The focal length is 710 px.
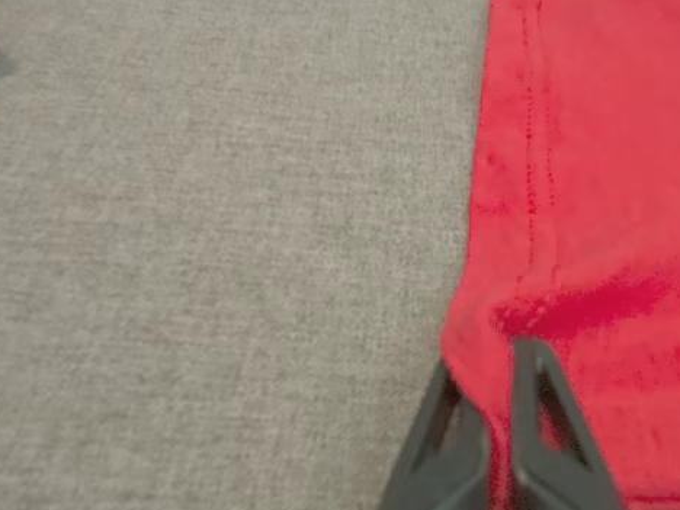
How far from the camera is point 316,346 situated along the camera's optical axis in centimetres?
12.4

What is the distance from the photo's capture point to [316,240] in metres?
0.14

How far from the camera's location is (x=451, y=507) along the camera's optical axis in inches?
2.82

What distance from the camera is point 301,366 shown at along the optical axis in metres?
0.12

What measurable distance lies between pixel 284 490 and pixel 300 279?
41mm

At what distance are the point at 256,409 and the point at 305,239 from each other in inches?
1.51

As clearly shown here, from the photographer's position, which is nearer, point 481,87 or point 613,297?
point 613,297

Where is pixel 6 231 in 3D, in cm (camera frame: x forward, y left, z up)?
(14.5, 5.9, 0.4)

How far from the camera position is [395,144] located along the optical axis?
164 millimetres

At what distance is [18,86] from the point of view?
0.593 feet

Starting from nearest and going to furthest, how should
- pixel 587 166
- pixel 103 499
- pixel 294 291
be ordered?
pixel 103 499 → pixel 294 291 → pixel 587 166

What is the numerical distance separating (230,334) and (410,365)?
30mm

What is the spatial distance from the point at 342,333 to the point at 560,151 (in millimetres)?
70

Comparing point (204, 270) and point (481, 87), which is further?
point (481, 87)

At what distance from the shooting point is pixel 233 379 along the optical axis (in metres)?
0.12

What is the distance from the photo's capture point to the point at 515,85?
180mm

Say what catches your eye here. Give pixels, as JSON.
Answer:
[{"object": "red hem", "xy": [510, 323]}]

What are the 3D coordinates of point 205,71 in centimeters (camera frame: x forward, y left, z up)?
(18.6, 3.1, 4.4)
